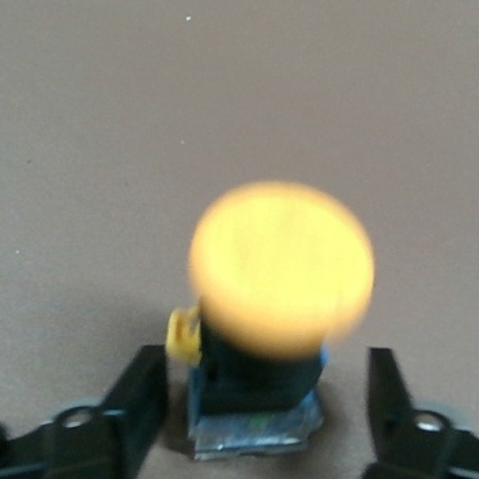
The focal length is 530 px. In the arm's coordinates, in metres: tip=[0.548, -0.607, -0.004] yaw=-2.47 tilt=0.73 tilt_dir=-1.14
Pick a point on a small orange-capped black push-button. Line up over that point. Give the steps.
Small orange-capped black push-button: pixel (264, 334)
Spot straight below the gripper: (266, 414)
Gap right in the picture ≈ -0.011 m
Gap up in the picture ≈ -0.001 m
Picture right, in the arm's axes = (cos(yaw), sin(yaw)) = (cos(-2.47), sin(-2.47)) = (-0.783, -0.622)
Picture up, in the arm's axes = (-sin(yaw), cos(yaw)) = (0.622, -0.783)
Move = gap right * picture right + gap up * picture up = -0.011 * (-0.783, -0.622) + (-0.001) * (0.622, -0.783) = (0.008, 0.008) m
Goal = tip + move = (0.548, -0.607) + (0.008, 0.008) = (0.556, -0.599) m
Distance to move = sqrt(0.008^2 + 0.008^2) = 0.011 m
Lined up to begin with (within 0.02 m)? 0.011 < 0.02, so yes
